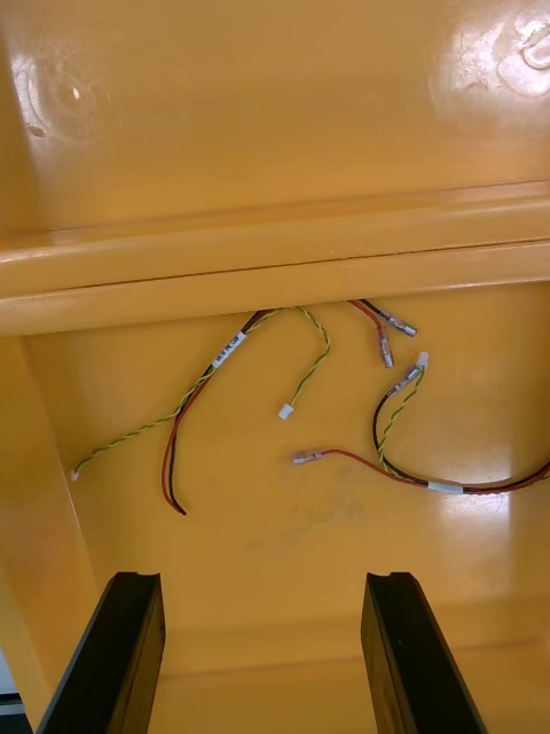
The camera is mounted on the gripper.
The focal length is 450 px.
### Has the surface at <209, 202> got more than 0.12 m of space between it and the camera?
Yes.

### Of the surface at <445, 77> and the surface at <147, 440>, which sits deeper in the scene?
surface at <147, 440>

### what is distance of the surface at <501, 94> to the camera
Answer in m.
0.202

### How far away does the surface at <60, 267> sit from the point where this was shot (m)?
0.159

